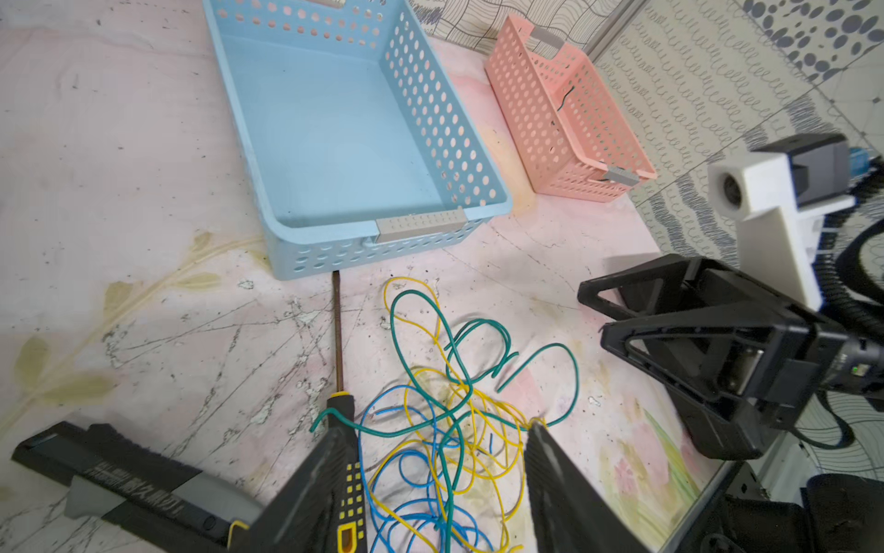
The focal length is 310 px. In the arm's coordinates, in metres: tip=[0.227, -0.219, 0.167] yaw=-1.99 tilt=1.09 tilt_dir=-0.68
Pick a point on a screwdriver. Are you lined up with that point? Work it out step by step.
Screwdriver: at (351, 515)
Going straight down, the gripper lands at: (335, 463)
Offset right in the image ≈ 0.008 m
Offset up in the image ≈ -0.026 m
Image right, in the arm's axes = (cos(yaw), sin(yaw)) = (cos(-1.99), sin(-1.99)) = (-0.407, -0.913)
Image up, in the arm's axes = (-sin(yaw), cos(yaw)) = (0.913, -0.407)
Move = offset right * image right + offset up * image up = 0.008 * (-0.407, -0.913) + (-0.026) * (0.913, -0.407) = (-0.027, 0.003) m
Target = tip + move = (0.227, -0.219) + (-0.027, 0.003) = (0.200, -0.216) m
Length of the move = sqrt((-0.027)^2 + 0.003^2) = 0.027 m
Lined up (within 0.02 m)? 0.027 >= 0.02, so no
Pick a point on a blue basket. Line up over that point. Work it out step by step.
Blue basket: at (373, 171)
Going straight down, the gripper lands at: (335, 463)
Offset right in the image ≈ -0.005 m (as if seen from straight overhead; perspective puts the point's pixel right of the landing spot)
Offset up in the image ≈ 0.253 m
Image right, in the arm's axes = (cos(yaw), sin(yaw)) = (cos(-1.99), sin(-1.99)) = (-0.407, -0.913)
Image up, in the arm's axes = (-sin(yaw), cos(yaw)) = (0.913, -0.407)
Move = offset right * image right + offset up * image up = -0.005 * (-0.407, -0.913) + 0.253 * (0.913, -0.407) = (0.233, -0.098) m
Target = tip + move = (0.227, -0.219) + (0.233, -0.098) = (0.460, -0.317) m
Length of the move = sqrt(0.233^2 + (-0.098)^2) = 0.253 m
Already lined up (within 0.02 m)? 0.253 >= 0.02, so no
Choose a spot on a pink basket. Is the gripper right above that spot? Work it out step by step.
Pink basket: at (584, 160)
Going straight down, the gripper lands at: (335, 463)
Offset right in the image ≈ 0.246 m
Offset up in the image ≈ 0.315 m
Image right, in the arm's axes = (cos(yaw), sin(yaw)) = (cos(-1.99), sin(-1.99)) = (-0.407, -0.913)
Image up, in the arm's axes = (-sin(yaw), cos(yaw)) = (0.913, -0.407)
Move = offset right * image right + offset up * image up = 0.246 * (-0.407, -0.913) + 0.315 * (0.913, -0.407) = (0.187, -0.353) m
Target = tip + move = (0.227, -0.219) + (0.187, -0.353) = (0.414, -0.572) m
Length of the move = sqrt(0.187^2 + (-0.353)^2) = 0.399 m
Lined up (within 0.02 m)? 0.399 >= 0.02, so no
